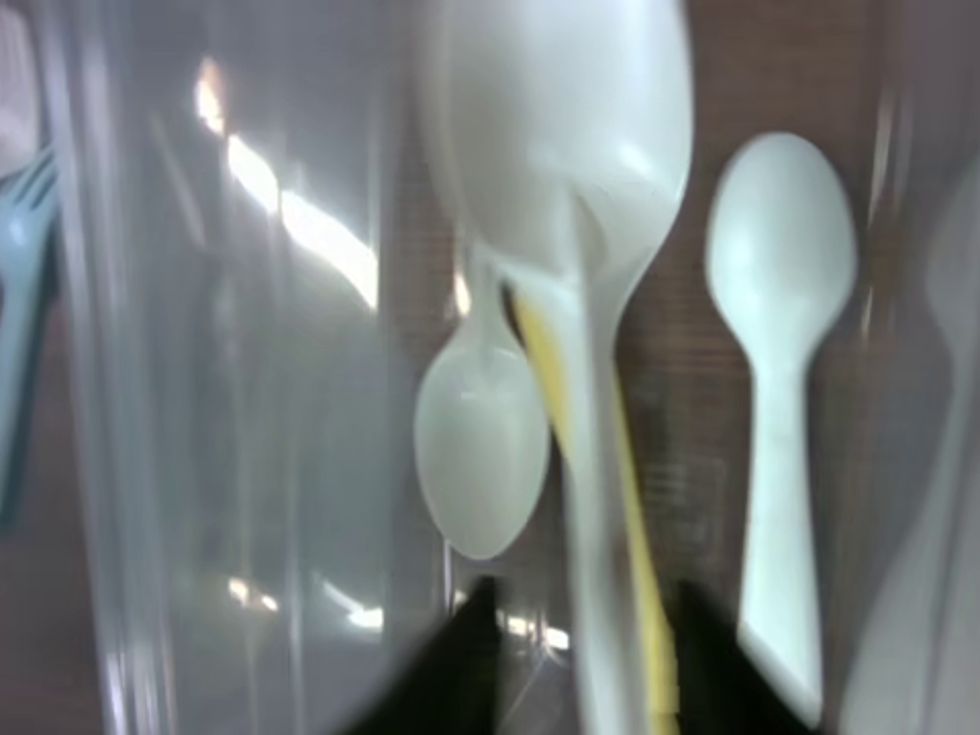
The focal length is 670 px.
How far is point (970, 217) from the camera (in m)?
0.158
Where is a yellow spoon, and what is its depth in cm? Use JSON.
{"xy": [540, 344], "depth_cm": 17.7}
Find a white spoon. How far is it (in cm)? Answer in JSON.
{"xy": [480, 415], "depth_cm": 18.7}
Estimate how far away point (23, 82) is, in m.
0.221
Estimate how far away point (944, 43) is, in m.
0.154
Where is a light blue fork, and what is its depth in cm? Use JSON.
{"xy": [23, 211], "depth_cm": 22.1}
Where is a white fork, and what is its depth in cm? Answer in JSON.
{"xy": [1, 150], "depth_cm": 22.8}
